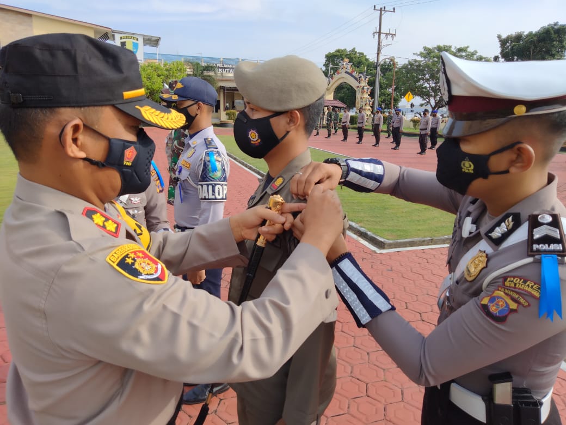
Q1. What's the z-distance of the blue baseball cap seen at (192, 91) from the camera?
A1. 241.2 centimeters.

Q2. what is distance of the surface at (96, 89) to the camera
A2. 112.4 centimeters.

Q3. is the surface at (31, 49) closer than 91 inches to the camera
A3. Yep.

